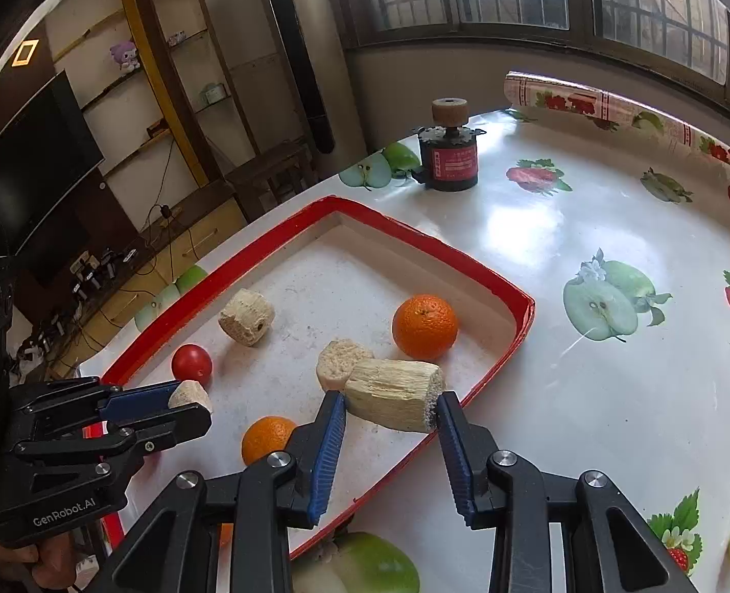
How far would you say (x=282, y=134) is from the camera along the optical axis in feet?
5.912

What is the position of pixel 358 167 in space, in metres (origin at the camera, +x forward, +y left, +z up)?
(0.326, 0.009, 0.141)

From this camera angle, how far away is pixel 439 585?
96 mm

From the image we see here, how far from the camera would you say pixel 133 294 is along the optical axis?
1382 millimetres

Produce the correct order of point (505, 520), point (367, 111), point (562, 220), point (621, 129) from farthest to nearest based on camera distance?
point (367, 111)
point (621, 129)
point (562, 220)
point (505, 520)

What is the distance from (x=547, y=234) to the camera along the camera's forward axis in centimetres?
22.8

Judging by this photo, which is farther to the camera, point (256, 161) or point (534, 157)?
point (256, 161)

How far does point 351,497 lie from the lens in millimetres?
135

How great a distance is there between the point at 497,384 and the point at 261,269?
20.8 cm

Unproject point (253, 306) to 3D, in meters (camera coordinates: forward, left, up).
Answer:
(0.202, 0.075, -0.006)

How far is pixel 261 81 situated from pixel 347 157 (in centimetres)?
76.8

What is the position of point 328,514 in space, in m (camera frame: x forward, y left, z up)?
(0.131, 0.021, -0.109)

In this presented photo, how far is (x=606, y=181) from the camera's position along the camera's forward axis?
0.871 ft

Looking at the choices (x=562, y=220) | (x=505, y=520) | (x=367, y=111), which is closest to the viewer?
(x=505, y=520)

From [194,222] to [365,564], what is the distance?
1710 millimetres

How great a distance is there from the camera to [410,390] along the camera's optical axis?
0.110 meters

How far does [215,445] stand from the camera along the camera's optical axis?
0.168 metres

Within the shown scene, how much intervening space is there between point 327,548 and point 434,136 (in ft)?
1.100

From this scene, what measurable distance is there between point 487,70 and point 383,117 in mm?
838

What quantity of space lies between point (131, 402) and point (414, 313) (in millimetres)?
168

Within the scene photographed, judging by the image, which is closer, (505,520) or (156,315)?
(505,520)

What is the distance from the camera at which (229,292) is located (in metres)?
0.253
